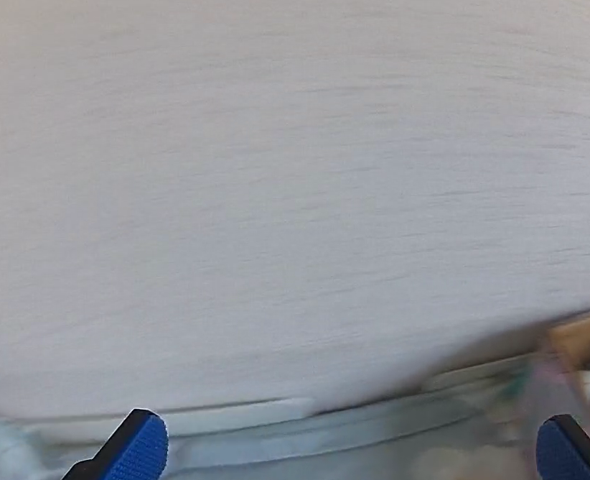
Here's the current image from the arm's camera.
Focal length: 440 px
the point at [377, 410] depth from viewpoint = 36.1 cm.
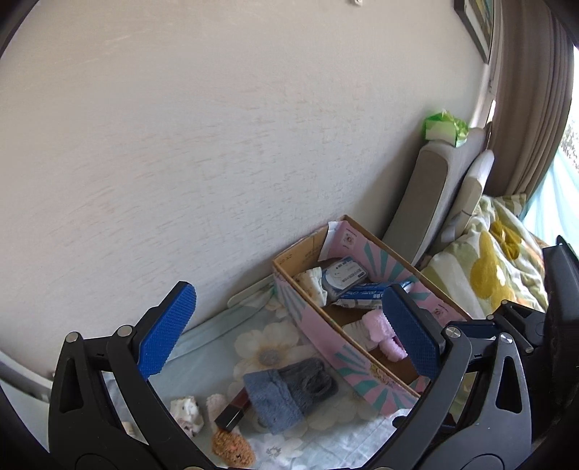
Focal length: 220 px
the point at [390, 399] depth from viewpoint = 22.9 cm.
